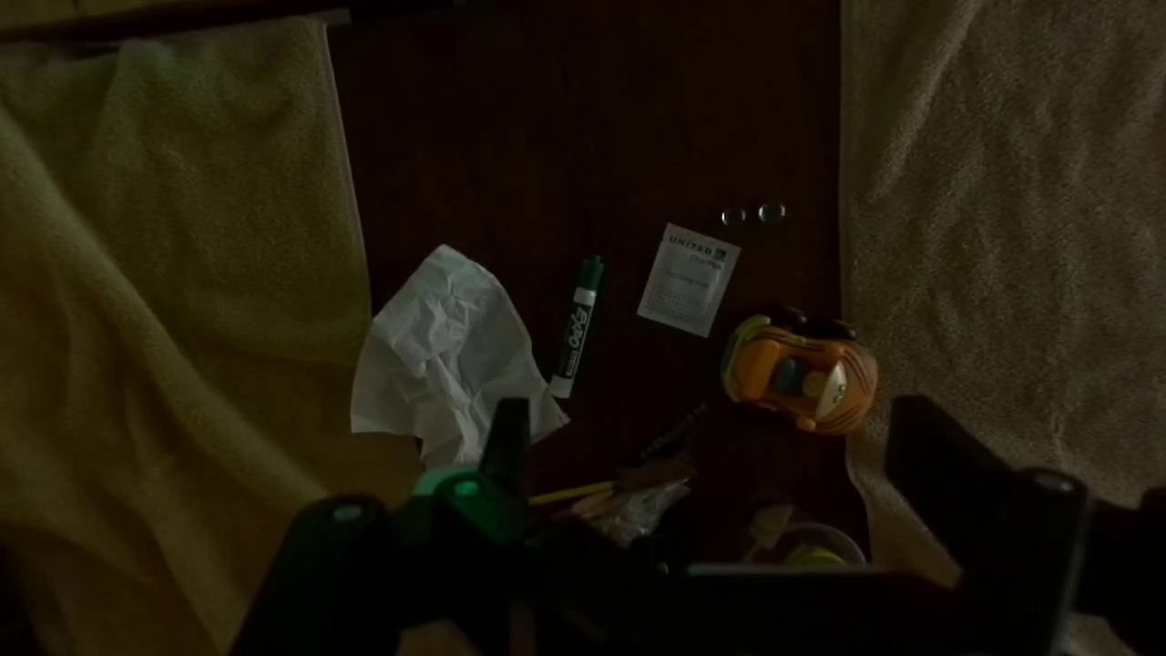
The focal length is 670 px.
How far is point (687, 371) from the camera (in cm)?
56.6
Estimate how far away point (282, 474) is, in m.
0.565
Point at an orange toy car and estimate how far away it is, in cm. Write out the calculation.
Pixel: (807, 376)
Edge pixels: (731, 339), (873, 397)
Size in pixels = √((873 - 731)² + (397 - 339)²) = 153 px
Real size ≈ 11.7 cm
Distance = focal length × real size / size in pixels = 670 × 11.7 / 153 = 51.2 cm
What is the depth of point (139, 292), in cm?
54.1
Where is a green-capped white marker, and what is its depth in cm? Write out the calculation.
Pixel: (593, 265)
Edge pixels: (557, 397), (596, 255)
Size in pixels = √((596 - 557)² + (397 - 255)²) = 147 px
Real size ≈ 12.2 cm
Distance = focal length × real size / size in pixels = 670 × 12.2 / 147 = 55.6 cm
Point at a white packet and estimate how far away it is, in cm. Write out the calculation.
Pixel: (694, 265)
Edge pixels: (672, 326), (704, 235)
Size in pixels = √((704 - 672)² + (326 - 235)²) = 96 px
Real size ≈ 7.9 cm
Distance = focal length × real size / size in pixels = 670 × 7.9 / 96 = 55.1 cm
